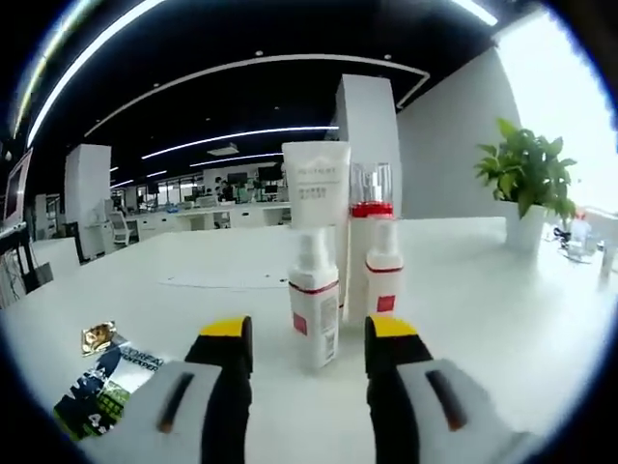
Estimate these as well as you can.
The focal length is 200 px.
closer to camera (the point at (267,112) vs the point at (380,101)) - The point at (380,101).
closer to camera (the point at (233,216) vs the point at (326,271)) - The point at (326,271).
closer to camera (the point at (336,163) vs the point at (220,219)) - The point at (336,163).
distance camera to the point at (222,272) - 0.4 m.
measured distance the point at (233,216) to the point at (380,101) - 2.4 m.
